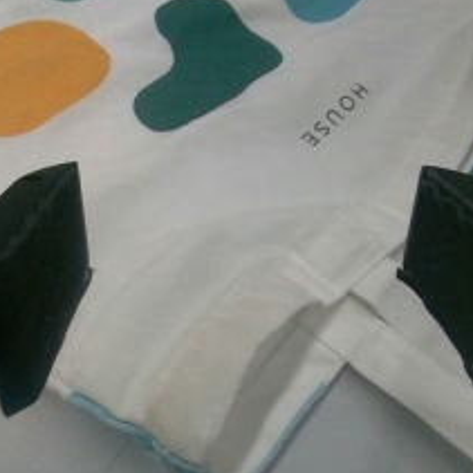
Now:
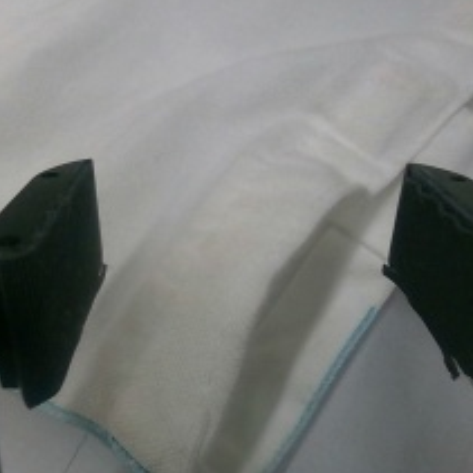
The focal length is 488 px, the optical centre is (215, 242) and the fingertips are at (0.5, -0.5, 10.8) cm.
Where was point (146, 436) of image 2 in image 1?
[176, 432]
